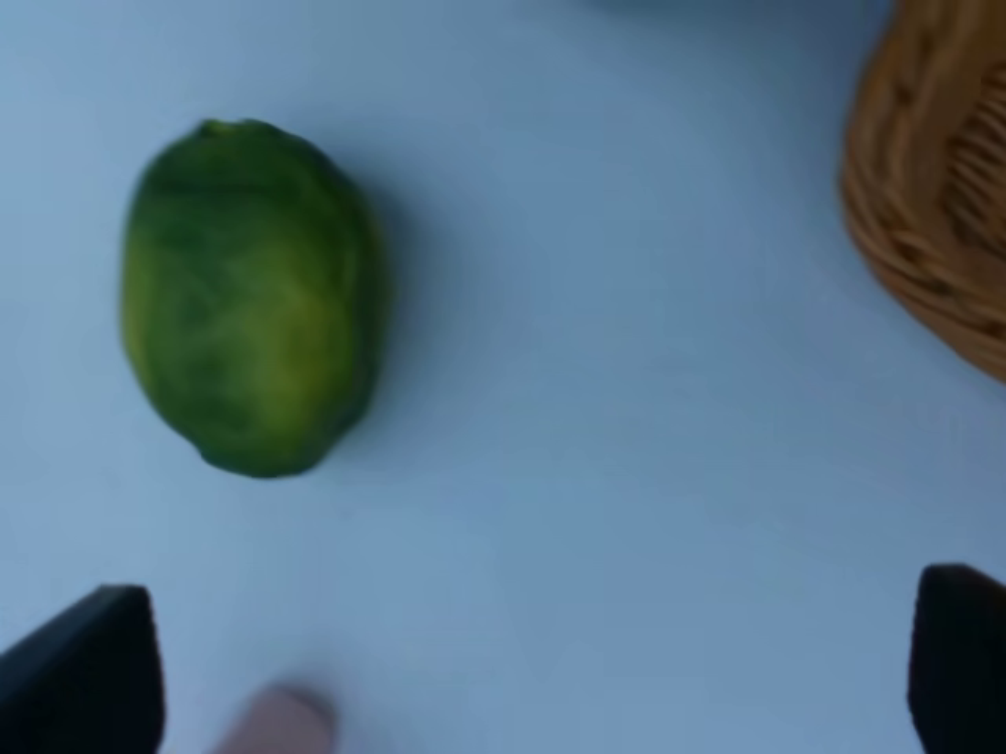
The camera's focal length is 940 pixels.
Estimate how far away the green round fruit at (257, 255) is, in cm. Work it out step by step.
True size ≈ 8.3 cm
Edge pixels: (244, 473), (266, 124)
Apparent size = sqrt((266 - 244)^2 + (473 - 124)^2) = 350 px
Depth = focal length * true size / apparent size = 940 * 8.3 / 350 = 22.3 cm
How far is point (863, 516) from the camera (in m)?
0.267
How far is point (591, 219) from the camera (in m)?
0.269
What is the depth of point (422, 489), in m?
0.268
